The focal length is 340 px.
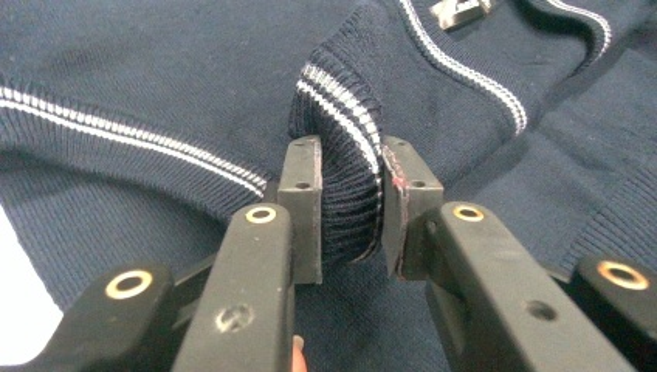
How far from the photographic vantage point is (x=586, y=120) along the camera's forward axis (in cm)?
20.1

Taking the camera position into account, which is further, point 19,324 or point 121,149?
point 121,149

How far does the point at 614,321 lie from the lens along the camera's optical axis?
0.055 meters

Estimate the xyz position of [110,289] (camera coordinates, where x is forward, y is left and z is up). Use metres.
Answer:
(0.059, 0.039, -0.018)

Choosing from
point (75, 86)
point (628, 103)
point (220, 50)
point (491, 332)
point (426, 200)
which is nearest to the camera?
point (491, 332)

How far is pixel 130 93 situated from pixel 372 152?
11.1 cm

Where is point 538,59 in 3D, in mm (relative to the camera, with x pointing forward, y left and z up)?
(219, -137, 83)

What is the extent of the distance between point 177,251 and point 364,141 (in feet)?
0.246

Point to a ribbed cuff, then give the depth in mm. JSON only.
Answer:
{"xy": [346, 192], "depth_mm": 104}

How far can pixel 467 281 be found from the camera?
0.061m

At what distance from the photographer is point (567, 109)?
20.2 cm

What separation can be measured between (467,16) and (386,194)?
0.616ft

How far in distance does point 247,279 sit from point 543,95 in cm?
20.9

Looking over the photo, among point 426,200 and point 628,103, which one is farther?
point 628,103

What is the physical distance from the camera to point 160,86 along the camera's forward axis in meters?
0.151

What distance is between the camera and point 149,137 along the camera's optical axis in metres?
0.134

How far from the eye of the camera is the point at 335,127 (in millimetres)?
111

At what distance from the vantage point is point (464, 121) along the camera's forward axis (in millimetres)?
166
